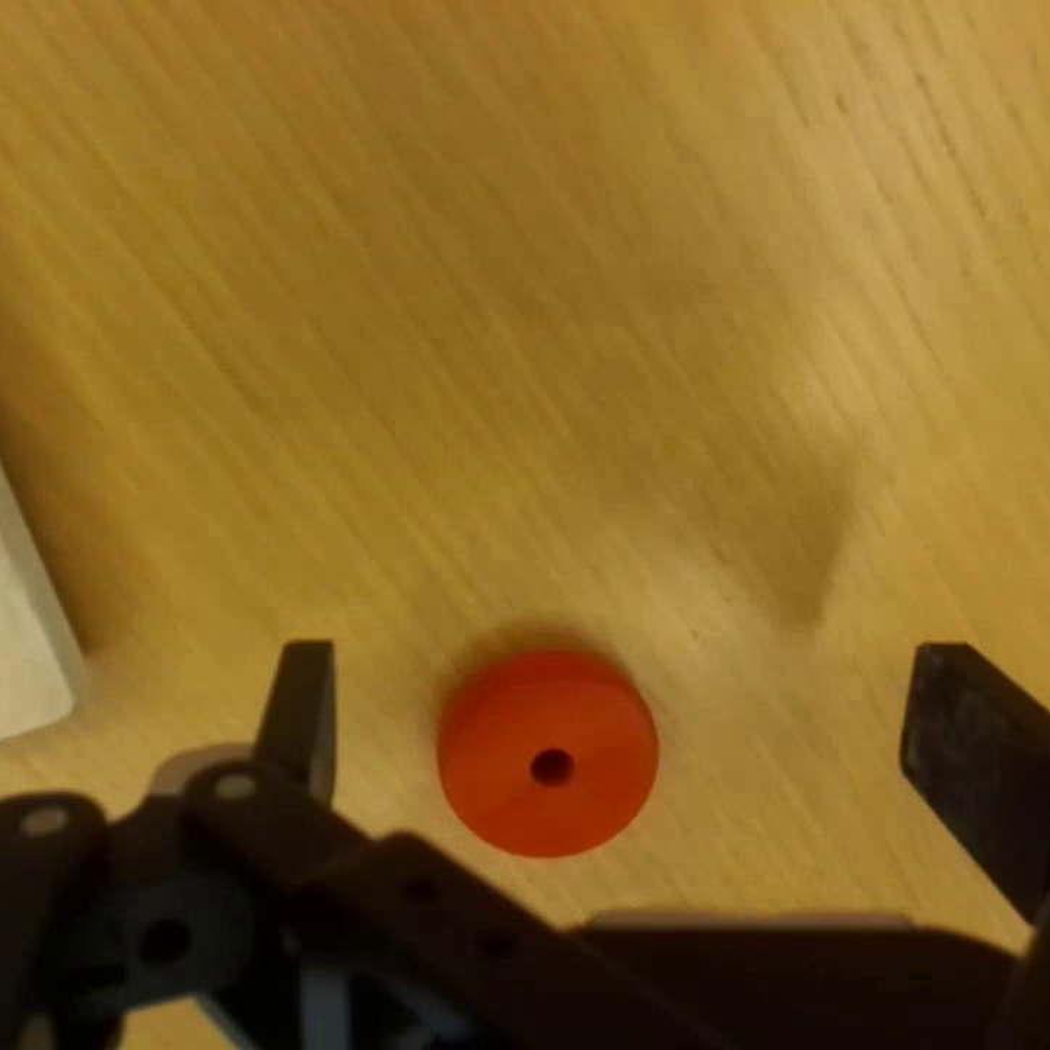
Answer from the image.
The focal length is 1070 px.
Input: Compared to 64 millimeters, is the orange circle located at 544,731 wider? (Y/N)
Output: N
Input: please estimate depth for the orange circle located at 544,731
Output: 0.175 meters
